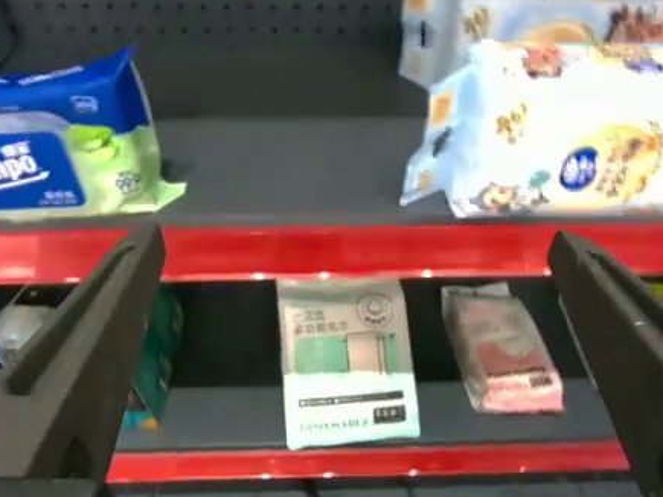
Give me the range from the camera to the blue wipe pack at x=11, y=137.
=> approx. 309 millimeters
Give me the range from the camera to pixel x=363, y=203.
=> approx. 379 millimeters
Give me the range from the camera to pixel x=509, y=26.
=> approx. 416 millimeters
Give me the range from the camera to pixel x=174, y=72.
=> approx. 512 millimeters
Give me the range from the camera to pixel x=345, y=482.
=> approx. 943 millimeters
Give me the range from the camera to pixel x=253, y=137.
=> approx. 437 millimeters
